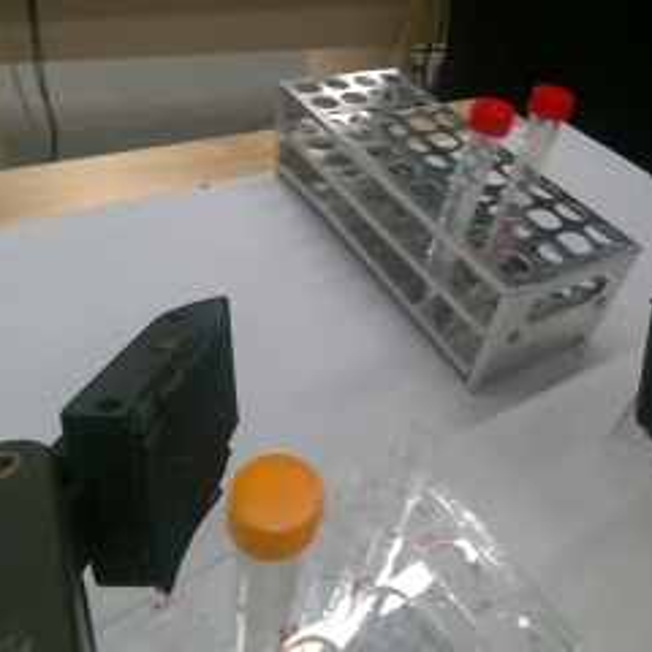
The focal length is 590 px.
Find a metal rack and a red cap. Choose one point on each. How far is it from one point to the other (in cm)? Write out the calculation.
Metal rack: at (370, 137), depth ≈ 36.8 cm
Red cap: at (490, 115), depth ≈ 27.0 cm
Gap in the image plane ≈ 6.0 cm
Depth gap = 36.8 - 27.0 = 9.8 cm
Distance = √(gap in the image plane² + depth gap²) = √(6.0² + 9.8²) = 11.5 cm
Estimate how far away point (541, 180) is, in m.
0.36
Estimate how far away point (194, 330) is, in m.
0.09
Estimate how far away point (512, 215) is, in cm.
32.3
